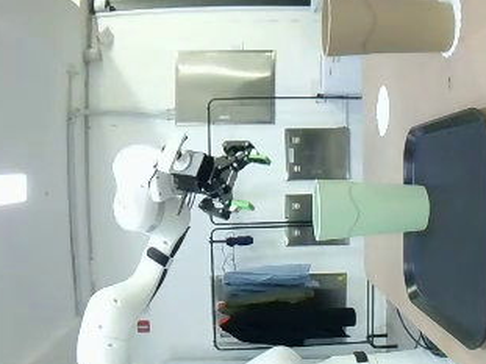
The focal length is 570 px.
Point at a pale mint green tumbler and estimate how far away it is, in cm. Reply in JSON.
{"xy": [350, 210], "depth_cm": 76.3}
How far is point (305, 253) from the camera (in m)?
4.366
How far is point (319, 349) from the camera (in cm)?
440.6
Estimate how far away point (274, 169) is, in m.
4.406
